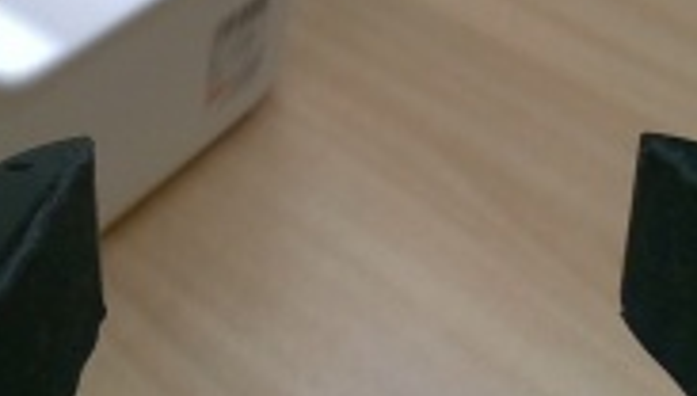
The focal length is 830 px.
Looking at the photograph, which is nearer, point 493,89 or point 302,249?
point 302,249

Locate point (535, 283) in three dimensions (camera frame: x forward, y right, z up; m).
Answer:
(0.274, 0.059, -0.027)

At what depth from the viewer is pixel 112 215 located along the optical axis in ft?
0.833

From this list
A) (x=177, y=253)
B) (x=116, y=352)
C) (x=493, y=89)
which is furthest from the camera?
(x=493, y=89)

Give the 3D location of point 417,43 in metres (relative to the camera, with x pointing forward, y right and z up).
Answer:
(0.338, 0.028, 0.063)

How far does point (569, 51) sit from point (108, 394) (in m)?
0.229

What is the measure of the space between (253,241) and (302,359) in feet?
0.142

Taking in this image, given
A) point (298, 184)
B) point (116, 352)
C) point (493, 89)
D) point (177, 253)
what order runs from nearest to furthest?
1. point (116, 352)
2. point (177, 253)
3. point (298, 184)
4. point (493, 89)

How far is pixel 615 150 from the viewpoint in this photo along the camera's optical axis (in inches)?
12.46

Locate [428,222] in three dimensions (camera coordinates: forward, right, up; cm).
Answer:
(28.2, 2.6, -0.8)

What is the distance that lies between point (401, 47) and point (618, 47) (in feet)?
0.314

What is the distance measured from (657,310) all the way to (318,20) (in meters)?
0.262

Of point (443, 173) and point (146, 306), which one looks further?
point (443, 173)

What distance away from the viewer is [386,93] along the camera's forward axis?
12.50 inches

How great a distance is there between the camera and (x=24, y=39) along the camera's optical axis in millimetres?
303

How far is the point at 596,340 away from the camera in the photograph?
264 millimetres

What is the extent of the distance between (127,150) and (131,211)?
0.119ft

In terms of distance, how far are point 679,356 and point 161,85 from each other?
172 millimetres

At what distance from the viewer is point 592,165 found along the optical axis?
0.310 m

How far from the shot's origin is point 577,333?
0.870 ft

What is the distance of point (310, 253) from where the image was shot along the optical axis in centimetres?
26.8

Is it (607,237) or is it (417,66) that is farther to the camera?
(417,66)

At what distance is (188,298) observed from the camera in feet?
0.825
